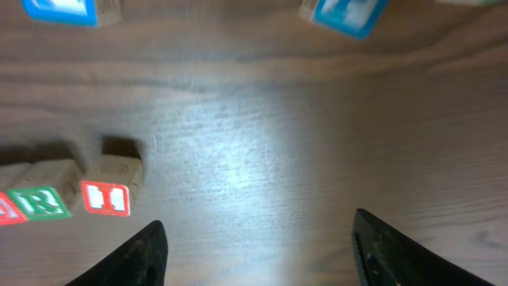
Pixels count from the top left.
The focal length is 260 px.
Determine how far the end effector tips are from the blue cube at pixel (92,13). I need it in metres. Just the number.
0.119
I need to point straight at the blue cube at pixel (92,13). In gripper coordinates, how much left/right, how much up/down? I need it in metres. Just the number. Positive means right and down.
(-0.072, -0.076)
